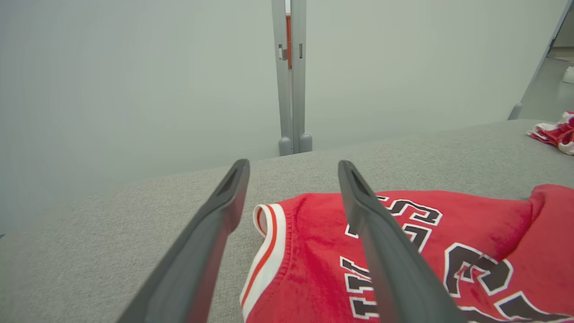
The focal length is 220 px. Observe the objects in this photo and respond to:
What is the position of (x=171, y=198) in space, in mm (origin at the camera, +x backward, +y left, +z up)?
(-289, 154, -59)

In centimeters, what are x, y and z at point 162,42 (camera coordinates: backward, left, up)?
(-47.5, 27.7, 24.8)

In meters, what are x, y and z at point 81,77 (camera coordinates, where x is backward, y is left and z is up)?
(-0.468, 0.460, 0.173)

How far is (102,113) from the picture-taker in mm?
516

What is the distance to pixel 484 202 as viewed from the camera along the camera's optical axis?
0.664 feet

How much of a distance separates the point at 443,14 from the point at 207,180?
2.488 ft

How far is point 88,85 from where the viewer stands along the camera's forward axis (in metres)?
0.48

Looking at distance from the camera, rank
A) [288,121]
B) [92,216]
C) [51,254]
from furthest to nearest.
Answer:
1. [288,121]
2. [92,216]
3. [51,254]

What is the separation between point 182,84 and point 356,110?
50.5 cm

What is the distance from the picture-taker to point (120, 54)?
465 millimetres

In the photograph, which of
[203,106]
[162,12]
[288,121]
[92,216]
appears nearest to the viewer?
[92,216]

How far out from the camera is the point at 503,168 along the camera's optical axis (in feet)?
1.00

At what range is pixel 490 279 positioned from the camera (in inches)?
6.59

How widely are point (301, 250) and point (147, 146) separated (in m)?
0.58

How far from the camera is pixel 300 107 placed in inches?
25.29

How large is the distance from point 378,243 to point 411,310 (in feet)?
0.06

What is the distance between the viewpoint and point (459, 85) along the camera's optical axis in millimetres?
739

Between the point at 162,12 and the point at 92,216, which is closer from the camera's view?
the point at 92,216

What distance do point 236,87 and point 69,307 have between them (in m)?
0.50

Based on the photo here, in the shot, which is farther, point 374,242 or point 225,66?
point 225,66

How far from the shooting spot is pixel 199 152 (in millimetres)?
634

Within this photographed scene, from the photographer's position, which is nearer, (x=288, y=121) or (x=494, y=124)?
(x=494, y=124)

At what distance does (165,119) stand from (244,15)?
0.32 meters
